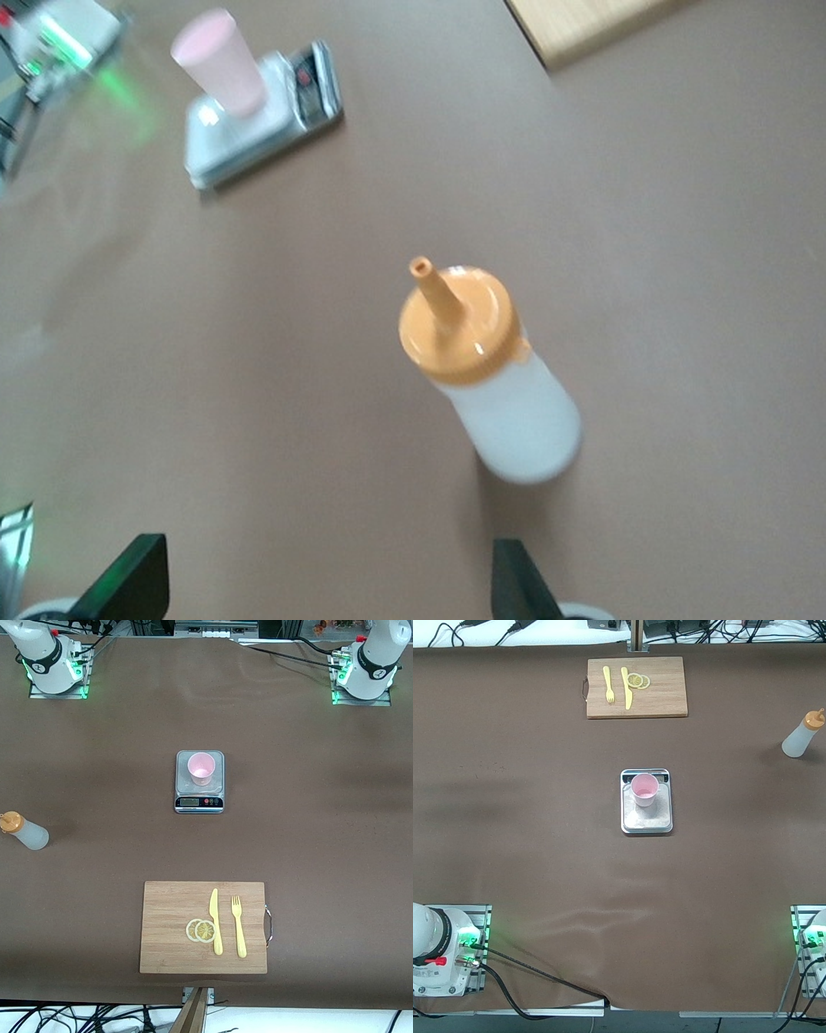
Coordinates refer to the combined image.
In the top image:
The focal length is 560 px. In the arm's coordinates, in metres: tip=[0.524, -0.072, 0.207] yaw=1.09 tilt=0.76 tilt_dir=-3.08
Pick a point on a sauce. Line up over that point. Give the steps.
Sauce: pixel (491, 378)
Spot straight below the gripper: (508, 603)
Gap right in the picture ≈ 0.037 m (measured parallel to the ground, though from here the point appears left of the landing spot)
Gap up in the picture ≈ 0.081 m
Picture right, in the arm's axes = (cos(yaw), sin(yaw)) = (cos(1.09), sin(1.09)) = (0.462, 0.887)
Picture up, in the arm's axes = (-sin(yaw), cos(yaw)) = (-0.887, 0.462)
Move = gap right * picture right + gap up * picture up = 0.037 * (0.462, 0.887) + 0.081 * (-0.887, 0.462) = (-0.055, 0.070) m
Goal = tip + move = (0.524, -0.072) + (-0.055, 0.070) = (0.469, -0.002) m
Length of the move = sqrt((-0.055)^2 + 0.070^2) = 0.089 m
Lined up to begin with (within 0.02 m)? 0.089 >= 0.02, so no
